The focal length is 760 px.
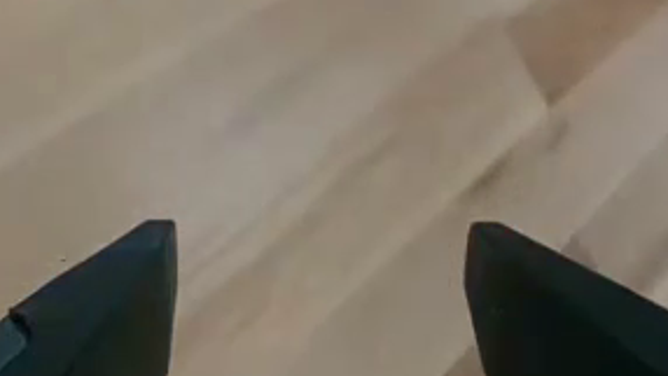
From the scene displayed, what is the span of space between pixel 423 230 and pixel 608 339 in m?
0.18

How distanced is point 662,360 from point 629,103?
0.875 ft

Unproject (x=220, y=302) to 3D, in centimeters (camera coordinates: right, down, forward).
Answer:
(-3.3, 3.2, 21.7)

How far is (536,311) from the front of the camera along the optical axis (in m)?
0.09

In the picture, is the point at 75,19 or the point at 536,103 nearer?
the point at 75,19

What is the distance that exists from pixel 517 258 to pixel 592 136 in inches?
8.81

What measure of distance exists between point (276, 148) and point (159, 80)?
41mm

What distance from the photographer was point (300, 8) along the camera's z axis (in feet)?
0.78

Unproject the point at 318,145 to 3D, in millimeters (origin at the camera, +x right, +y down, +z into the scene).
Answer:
(-5, -14, 238)

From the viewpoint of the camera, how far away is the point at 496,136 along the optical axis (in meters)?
0.28

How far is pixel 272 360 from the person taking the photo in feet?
0.74

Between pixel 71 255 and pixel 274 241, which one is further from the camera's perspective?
pixel 274 241

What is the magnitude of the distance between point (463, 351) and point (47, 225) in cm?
14.3

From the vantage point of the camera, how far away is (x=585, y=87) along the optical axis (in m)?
0.30

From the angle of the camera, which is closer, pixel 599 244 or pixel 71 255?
pixel 71 255

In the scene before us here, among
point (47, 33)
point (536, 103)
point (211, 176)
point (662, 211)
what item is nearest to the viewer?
point (47, 33)

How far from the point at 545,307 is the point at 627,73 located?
0.26 m

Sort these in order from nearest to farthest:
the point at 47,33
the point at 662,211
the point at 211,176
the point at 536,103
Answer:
the point at 47,33, the point at 211,176, the point at 536,103, the point at 662,211

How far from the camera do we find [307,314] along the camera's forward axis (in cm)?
23.2

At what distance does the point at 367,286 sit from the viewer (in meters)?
0.24

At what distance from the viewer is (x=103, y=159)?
0.20 meters

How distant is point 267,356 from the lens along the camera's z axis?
224 mm

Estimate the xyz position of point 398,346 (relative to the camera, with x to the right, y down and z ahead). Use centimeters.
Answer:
(2.0, 5.0, 24.9)
